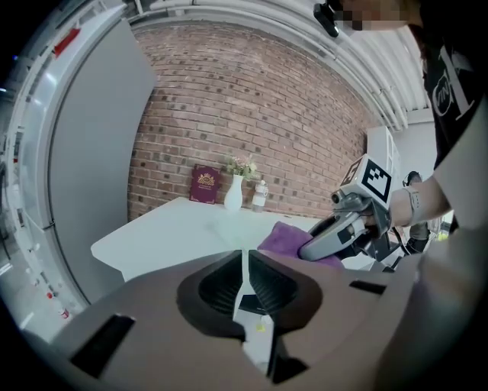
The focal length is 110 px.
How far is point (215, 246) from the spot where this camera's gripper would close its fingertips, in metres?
0.210

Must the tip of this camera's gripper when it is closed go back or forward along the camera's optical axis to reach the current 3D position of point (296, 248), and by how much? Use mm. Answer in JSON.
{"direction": "forward", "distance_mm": 50}

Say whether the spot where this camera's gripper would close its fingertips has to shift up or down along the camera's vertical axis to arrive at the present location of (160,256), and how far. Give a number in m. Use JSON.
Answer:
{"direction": "down", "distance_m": 0.077}

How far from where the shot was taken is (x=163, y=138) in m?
0.614

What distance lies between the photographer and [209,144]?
2.248 ft

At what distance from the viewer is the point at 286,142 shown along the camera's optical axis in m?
0.782

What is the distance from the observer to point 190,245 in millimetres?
262

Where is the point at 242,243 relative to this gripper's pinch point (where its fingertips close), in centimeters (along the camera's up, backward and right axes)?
(-9.4, -22.0, -1.0)

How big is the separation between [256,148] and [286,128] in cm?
29.8

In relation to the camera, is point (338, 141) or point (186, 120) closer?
point (186, 120)

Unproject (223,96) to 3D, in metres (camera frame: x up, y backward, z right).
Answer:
(0.672, -0.641, -0.140)

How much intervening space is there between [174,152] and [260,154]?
0.567m

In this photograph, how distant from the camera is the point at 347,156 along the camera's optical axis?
0.934 metres

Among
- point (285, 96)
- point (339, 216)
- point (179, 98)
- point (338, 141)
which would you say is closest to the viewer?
point (339, 216)

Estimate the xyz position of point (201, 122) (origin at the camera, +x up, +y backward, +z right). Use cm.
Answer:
(46.1, -64.9, -26.9)

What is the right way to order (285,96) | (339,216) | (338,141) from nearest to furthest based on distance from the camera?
1. (339,216)
2. (285,96)
3. (338,141)

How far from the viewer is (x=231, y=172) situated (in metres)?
0.656

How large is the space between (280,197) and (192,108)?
882 mm

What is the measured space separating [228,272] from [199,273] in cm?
2.6

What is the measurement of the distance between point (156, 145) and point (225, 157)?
0.470 meters

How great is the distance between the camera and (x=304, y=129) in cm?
79.3

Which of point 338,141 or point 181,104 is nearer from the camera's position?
point 181,104

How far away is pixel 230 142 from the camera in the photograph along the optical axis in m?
0.708

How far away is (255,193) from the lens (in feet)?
2.439

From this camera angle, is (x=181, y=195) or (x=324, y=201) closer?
(x=181, y=195)

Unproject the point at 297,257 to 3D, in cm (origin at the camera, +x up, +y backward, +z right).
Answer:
(-9.7, -15.3, 8.2)

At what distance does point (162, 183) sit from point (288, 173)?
0.887 metres
